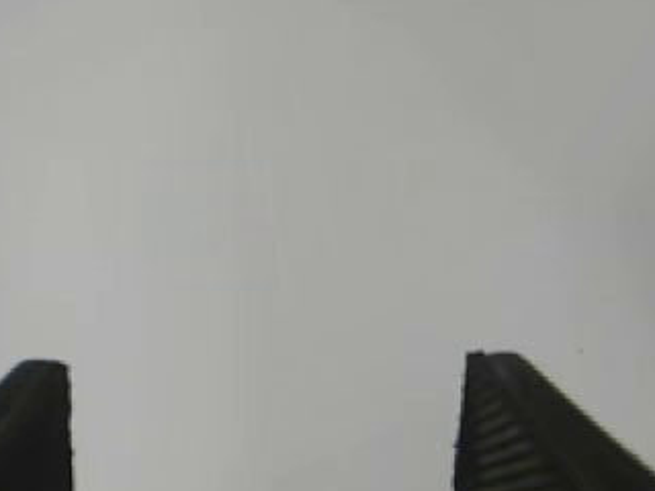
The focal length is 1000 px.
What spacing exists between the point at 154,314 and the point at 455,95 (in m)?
0.158

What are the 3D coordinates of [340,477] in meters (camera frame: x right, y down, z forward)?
(0.004, 0.073, 0.318)

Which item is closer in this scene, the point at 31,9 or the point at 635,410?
the point at 635,410

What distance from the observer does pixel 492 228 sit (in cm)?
37.8

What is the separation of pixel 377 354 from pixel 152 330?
0.257 feet

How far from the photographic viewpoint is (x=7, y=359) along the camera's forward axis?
34.0 centimetres

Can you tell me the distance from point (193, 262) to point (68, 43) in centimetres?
13.3

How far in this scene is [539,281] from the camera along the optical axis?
36.4cm

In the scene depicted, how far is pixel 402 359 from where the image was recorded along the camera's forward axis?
1.128 ft

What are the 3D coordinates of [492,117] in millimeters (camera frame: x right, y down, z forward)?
(67, -52, 412)

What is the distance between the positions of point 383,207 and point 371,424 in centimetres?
9.0

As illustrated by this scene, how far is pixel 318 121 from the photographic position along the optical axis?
1.342ft

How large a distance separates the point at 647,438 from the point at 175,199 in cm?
18.7

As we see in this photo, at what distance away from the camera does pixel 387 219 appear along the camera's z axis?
379 millimetres

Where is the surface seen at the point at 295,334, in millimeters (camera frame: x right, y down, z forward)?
(-11, 31, 349)

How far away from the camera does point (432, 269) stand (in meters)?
0.367

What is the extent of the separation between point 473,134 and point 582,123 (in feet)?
0.143

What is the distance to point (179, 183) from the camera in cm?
38.8

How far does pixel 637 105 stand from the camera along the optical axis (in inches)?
16.38

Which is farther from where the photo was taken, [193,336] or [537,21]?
[537,21]

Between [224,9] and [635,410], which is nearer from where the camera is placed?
[635,410]
